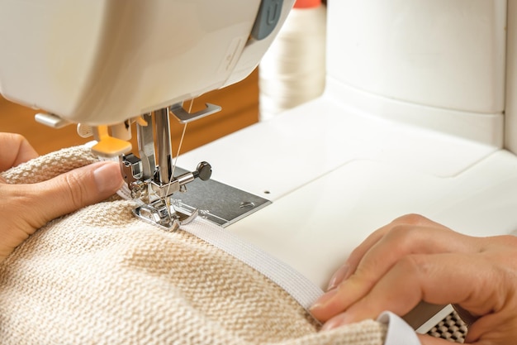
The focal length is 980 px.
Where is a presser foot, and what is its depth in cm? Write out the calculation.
Position in the image: (164, 215)
Edges: (133, 210), (193, 219)
Apparent size = sqrt((193 - 133)**2 + (219 - 210)**2) = 61 px
Physical size ~ 3.0 cm
Distance = focal length * physical size / apparent size = 980 * 3.0 / 61 = 48.2 cm
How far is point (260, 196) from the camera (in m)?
0.541
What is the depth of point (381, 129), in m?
0.634
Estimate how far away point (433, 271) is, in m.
0.421
